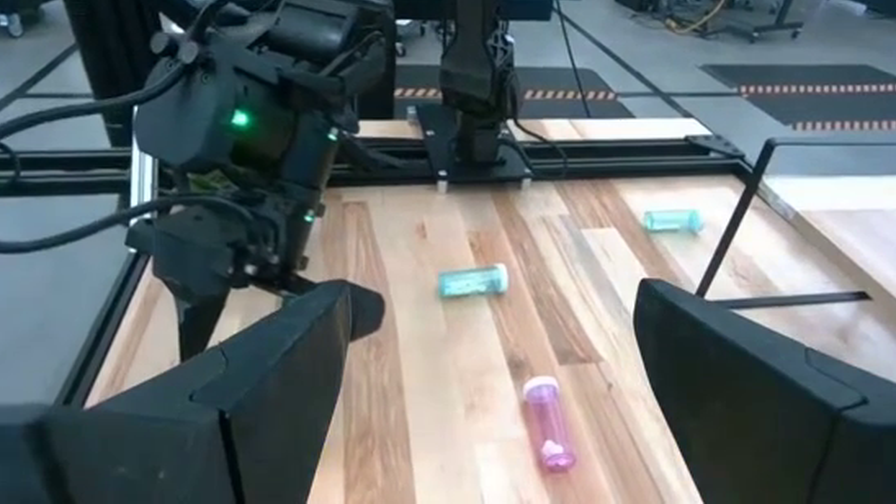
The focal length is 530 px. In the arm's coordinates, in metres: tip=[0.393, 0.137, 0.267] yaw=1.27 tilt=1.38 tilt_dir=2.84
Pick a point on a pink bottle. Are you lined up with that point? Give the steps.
Pink bottle: pixel (542, 387)
Going straight down, the gripper lands: below the image
Offset right in the image ≈ 0.065 m
Offset up in the image ≈ 0.187 m
Image right, in the arm's axes = (cos(yaw), sin(yaw)) = (cos(1.27), sin(1.27)) = (0.296, 0.955)
Image up, in the arm's axes = (-sin(yaw), cos(yaw)) = (-0.955, 0.296)
Move = offset right × image right + offset up × image up = 0.065 × (0.296, 0.955) + 0.187 × (-0.955, 0.296) = (-0.159, 0.117) m
New position = tip + move = (0.393, 0.137) + (-0.159, 0.117) = (0.234, 0.254) m
Distance to move = √((-0.159)² + 0.117²) = 0.197 m
Lined up (within 0.02 m)? 0.197 ≥ 0.02, so no
